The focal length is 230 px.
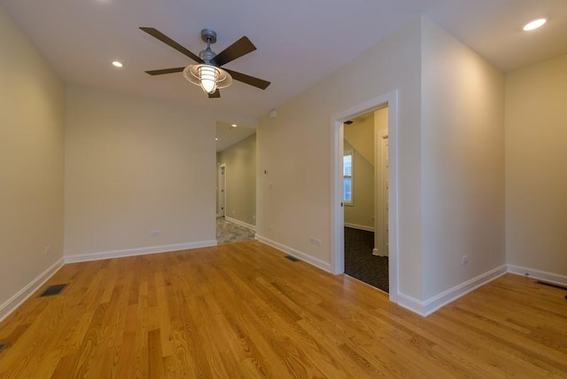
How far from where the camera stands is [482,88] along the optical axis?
2869mm

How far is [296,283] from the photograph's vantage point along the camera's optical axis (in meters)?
2.92

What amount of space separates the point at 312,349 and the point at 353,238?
4.14 m

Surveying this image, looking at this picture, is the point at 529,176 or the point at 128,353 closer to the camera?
the point at 128,353

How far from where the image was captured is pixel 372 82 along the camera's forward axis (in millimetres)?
2682

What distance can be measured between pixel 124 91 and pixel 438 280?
17.0ft

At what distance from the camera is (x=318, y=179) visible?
140 inches

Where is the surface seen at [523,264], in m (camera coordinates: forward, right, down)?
(3.16, 3.23, 1.01)

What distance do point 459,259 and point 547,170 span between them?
5.87 feet

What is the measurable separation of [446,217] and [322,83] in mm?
2384

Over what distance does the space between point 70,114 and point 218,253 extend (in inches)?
129

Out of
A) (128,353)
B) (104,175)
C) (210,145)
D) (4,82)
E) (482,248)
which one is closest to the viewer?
(128,353)

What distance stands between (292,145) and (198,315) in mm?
2951

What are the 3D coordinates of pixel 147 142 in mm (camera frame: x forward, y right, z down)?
(4281, -2484, -857)

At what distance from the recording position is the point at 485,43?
2619 millimetres

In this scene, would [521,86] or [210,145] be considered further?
[210,145]

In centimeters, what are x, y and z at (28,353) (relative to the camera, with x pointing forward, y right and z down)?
(166, -180, 116)

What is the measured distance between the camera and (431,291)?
2262mm

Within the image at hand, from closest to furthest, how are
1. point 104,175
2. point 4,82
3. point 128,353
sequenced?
point 128,353 < point 4,82 < point 104,175

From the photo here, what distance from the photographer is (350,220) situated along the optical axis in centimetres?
702

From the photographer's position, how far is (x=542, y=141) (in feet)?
9.85

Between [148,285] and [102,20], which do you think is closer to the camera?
[102,20]

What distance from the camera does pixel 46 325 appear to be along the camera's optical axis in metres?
2.02
